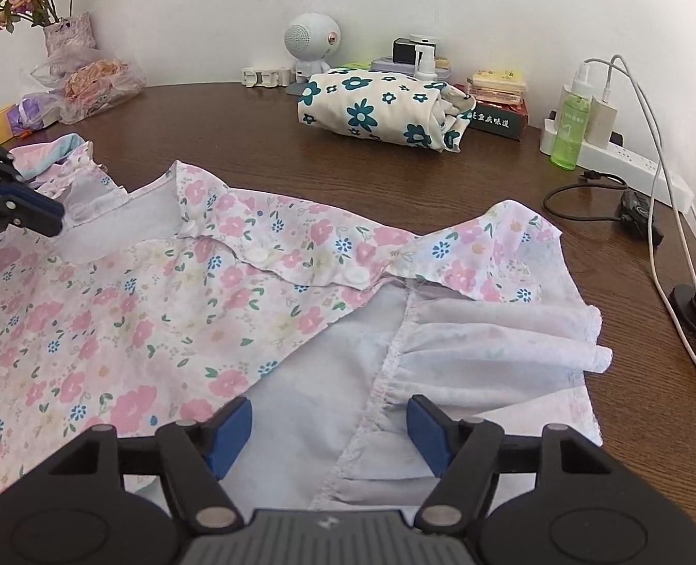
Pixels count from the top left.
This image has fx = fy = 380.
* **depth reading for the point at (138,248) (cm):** 24.3
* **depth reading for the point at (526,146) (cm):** 41.9
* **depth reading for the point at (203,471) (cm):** 6.6
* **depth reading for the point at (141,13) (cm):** 60.3
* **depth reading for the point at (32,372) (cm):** 16.6
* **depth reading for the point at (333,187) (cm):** 31.3
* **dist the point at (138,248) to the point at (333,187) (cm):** 16.1
